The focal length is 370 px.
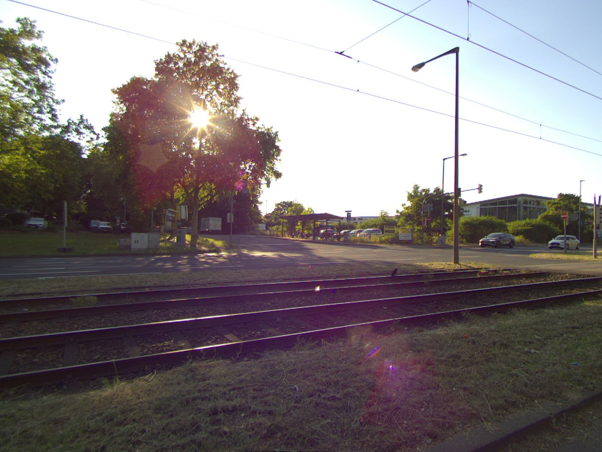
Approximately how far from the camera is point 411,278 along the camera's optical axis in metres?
11.4

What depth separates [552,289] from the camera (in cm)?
1060

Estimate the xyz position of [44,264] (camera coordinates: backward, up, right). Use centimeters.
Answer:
(-1523, -155, -1091)

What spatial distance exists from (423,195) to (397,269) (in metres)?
31.3

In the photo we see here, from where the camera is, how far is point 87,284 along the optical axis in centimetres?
889

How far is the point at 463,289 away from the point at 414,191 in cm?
4158

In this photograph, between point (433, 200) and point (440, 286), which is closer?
point (440, 286)

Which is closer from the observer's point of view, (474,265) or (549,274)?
(549,274)

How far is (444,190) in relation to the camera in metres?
40.7

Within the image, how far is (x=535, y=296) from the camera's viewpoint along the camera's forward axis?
339 inches

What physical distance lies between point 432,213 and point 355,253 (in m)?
24.4

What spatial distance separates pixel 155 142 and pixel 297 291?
82.5 feet

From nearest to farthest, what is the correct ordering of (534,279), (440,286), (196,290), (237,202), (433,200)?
(196,290) → (440,286) → (534,279) → (433,200) → (237,202)

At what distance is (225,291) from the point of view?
9.25 meters

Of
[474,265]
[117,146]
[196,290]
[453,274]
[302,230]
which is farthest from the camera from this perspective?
[302,230]

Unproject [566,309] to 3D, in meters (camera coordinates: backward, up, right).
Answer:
(-6.85, -1.43, 4.73)

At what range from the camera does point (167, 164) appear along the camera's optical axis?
29.1 metres

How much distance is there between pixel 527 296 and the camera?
9.42m

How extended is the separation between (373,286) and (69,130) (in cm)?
2652

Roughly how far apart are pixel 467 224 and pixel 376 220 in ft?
63.1

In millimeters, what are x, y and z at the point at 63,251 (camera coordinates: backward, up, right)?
(-22475, -1534, -14839)

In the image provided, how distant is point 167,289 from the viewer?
8.92 metres

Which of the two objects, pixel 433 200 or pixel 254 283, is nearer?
pixel 254 283
